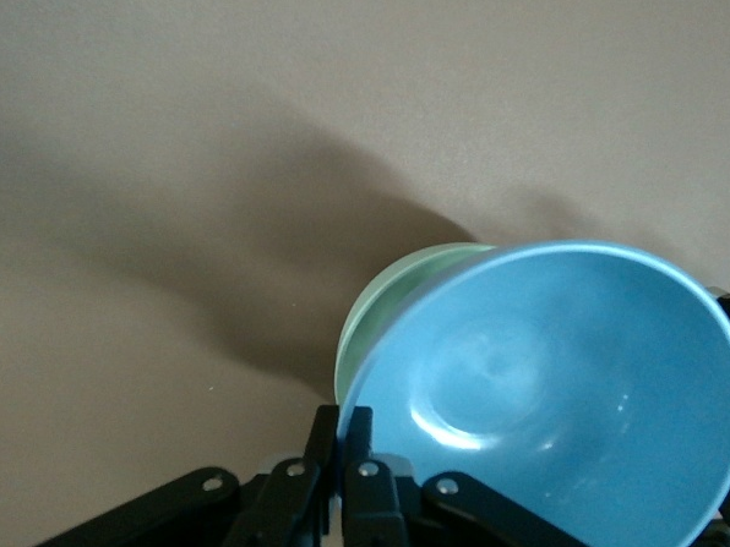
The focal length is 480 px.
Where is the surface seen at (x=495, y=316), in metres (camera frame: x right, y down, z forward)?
(0.052, 0.017, 0.189)

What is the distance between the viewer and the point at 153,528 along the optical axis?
96mm

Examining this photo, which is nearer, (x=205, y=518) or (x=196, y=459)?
(x=205, y=518)

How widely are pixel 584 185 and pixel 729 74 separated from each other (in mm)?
107

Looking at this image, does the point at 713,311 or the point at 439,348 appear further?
the point at 439,348

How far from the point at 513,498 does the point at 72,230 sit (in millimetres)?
238

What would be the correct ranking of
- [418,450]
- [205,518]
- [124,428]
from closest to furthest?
[205,518] → [418,450] → [124,428]

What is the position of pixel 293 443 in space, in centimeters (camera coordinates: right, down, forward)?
(-4.5, 10.8, 30.1)

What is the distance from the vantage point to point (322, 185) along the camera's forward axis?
0.252m

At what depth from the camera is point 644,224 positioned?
299 mm

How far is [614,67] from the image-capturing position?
262mm

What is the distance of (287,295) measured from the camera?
268 mm

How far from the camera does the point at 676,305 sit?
15.6 centimetres

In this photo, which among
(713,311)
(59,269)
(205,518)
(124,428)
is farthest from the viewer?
(124,428)

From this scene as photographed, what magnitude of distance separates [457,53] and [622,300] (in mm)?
151

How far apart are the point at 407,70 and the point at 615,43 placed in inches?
4.73

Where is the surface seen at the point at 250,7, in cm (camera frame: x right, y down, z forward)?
(-5.3, -12.3, 21.8)

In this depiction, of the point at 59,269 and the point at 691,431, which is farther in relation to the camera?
the point at 59,269

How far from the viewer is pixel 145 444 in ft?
0.923

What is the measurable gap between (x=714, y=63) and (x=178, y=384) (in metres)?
0.364

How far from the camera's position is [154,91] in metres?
0.222

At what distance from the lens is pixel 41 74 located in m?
0.211

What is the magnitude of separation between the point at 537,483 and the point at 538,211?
15.5cm
